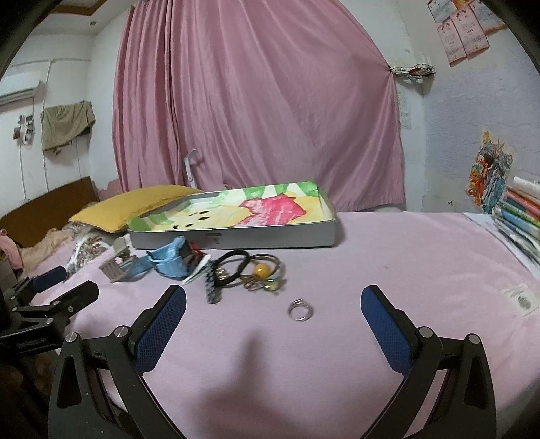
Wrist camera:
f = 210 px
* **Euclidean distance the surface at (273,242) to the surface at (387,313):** 8.0 inches
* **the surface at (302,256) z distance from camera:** 10.2 inches
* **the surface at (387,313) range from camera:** 3.0 inches
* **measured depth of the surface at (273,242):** 10.7 inches
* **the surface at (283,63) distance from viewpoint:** 40.9 inches
